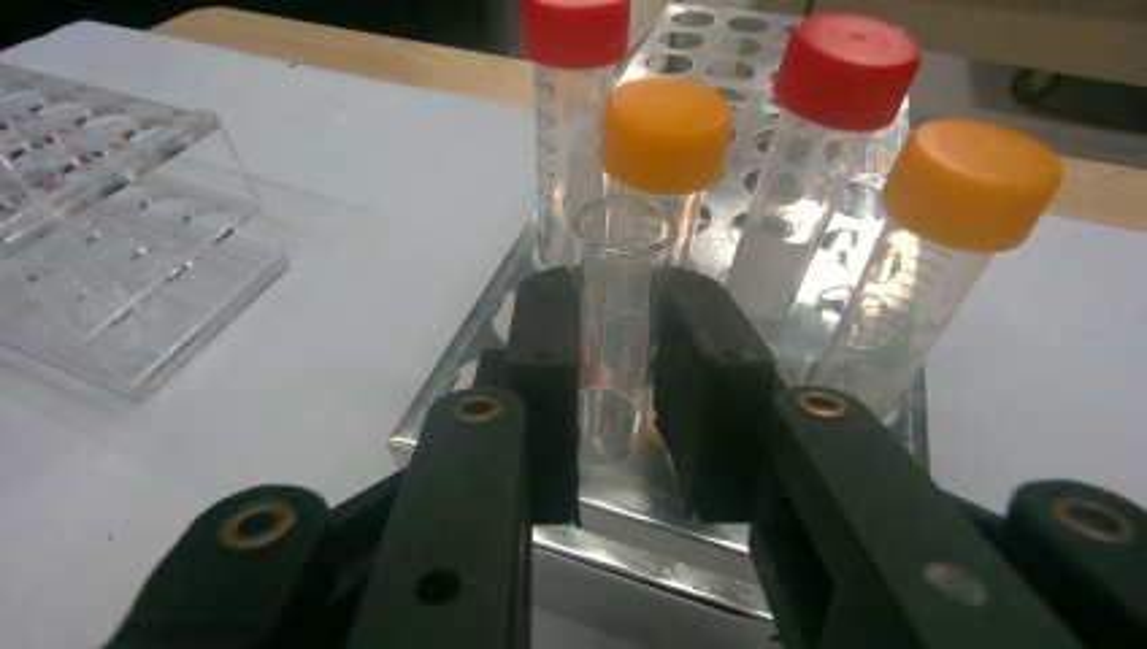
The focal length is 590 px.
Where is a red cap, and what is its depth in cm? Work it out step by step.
Location: (574, 31)
Endpoints: (523, 33), (626, 33)
Span in pixels = 626 - 523 = 103 px
Physical span ~ 2.0 cm
Distance from the camera = focal length * physical span / span in pixels = 590 * 2.0 / 103 = 11.5 cm
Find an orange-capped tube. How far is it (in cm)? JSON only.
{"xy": [972, 177], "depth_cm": 8.0}
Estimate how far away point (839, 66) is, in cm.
9.1
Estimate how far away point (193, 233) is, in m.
0.23
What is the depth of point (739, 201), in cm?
16.5
